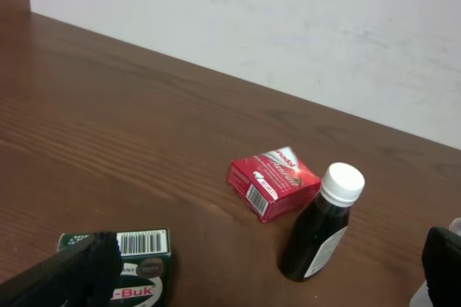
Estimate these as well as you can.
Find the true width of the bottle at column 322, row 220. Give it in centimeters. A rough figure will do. 4 centimeters
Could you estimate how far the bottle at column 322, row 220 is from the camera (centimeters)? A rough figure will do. 25 centimeters
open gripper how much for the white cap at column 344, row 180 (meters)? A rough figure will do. 0.03 meters
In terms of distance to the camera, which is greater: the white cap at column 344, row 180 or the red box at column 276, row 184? the red box
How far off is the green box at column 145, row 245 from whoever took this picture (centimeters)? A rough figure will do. 21 centimeters
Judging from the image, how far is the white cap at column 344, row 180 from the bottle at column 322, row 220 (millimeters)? 38 millimeters
